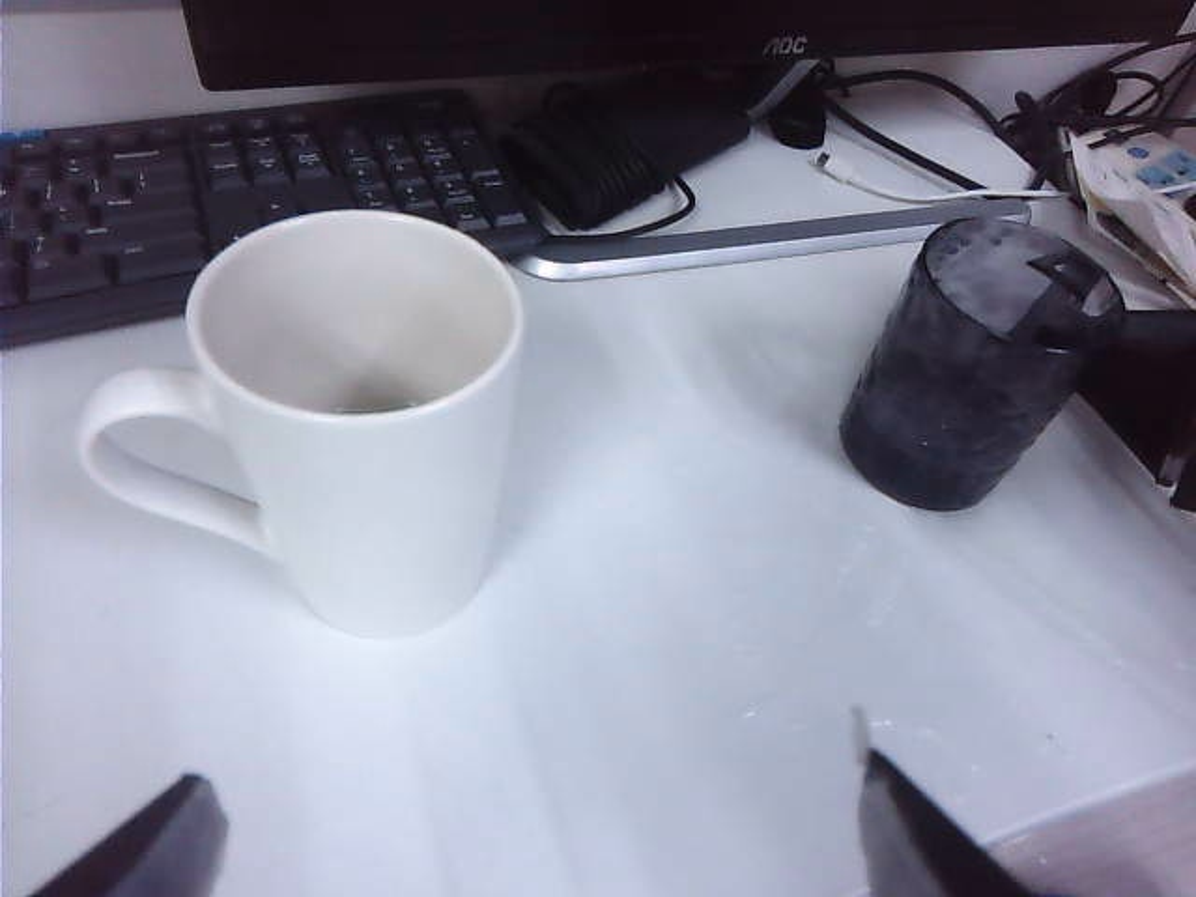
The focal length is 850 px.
farther object (the white cup | the keyboard): The keyboard
the white cup physical width: 102 mm
